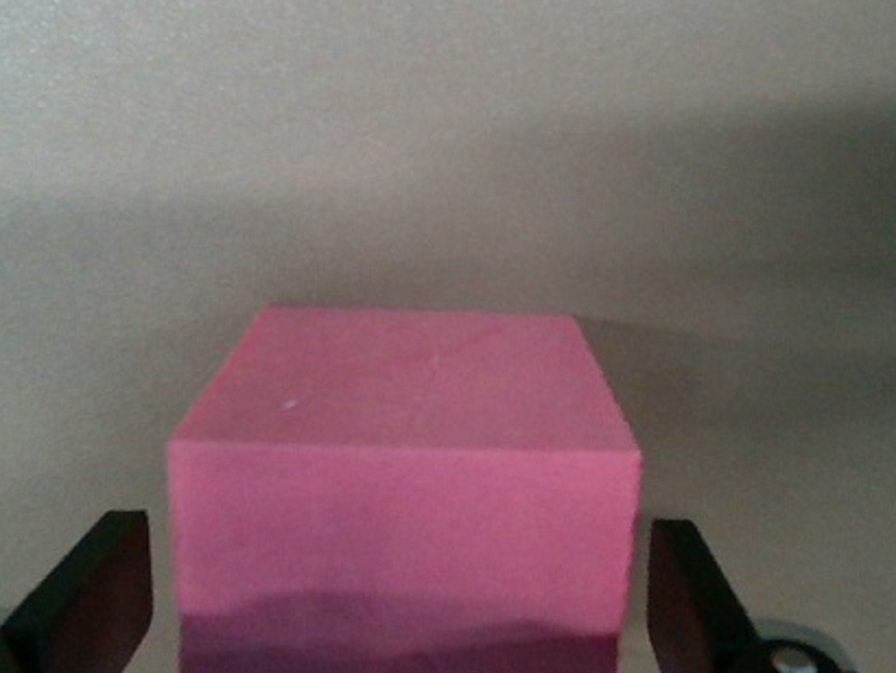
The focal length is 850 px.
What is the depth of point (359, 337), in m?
0.145
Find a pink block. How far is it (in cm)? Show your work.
Location: (407, 483)
Edges: (173, 530), (632, 530)
Apparent span = 632 - 173 = 459 px
True span ≈ 5.8 cm
Distance from the camera = focal length · true span / apparent span = 850 · 5.8 / 459 = 10.7 cm
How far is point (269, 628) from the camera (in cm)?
10.9
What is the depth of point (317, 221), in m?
0.158
